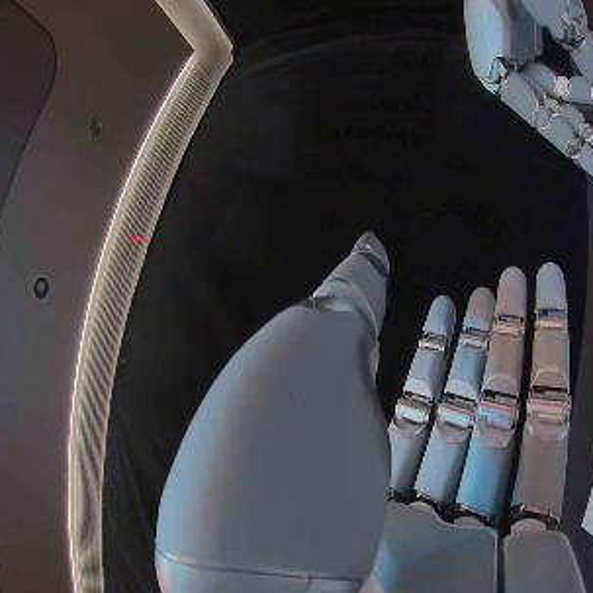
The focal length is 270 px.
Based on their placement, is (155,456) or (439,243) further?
(155,456)

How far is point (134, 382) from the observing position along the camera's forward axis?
3.140 ft

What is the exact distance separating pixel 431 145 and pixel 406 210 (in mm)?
175

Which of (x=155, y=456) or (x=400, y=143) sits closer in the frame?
(x=400, y=143)

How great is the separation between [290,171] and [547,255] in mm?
711

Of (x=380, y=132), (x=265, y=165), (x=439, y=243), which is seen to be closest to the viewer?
(x=439, y=243)

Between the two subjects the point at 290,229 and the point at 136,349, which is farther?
the point at 136,349

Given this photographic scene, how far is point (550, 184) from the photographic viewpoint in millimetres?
422

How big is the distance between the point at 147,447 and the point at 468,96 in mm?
1382

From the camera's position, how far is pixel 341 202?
682 mm

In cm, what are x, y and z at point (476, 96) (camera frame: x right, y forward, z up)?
(47.4, 57.1, 48.3)

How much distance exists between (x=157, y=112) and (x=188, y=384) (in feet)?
3.048

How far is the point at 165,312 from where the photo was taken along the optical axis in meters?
0.936

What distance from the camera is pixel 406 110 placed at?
66.4 centimetres

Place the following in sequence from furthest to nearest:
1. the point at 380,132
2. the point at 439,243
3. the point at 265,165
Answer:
the point at 265,165 > the point at 380,132 > the point at 439,243

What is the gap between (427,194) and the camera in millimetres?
573

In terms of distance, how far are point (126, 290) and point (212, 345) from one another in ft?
1.856

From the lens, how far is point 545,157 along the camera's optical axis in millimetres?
440

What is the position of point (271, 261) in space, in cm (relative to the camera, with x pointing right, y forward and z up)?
(-7.1, 74.6, 7.9)

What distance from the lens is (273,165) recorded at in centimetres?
84.2

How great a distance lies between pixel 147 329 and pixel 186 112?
30.46 inches

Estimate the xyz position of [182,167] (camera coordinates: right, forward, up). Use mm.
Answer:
(-518, 1122, 464)

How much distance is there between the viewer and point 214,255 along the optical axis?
868 mm
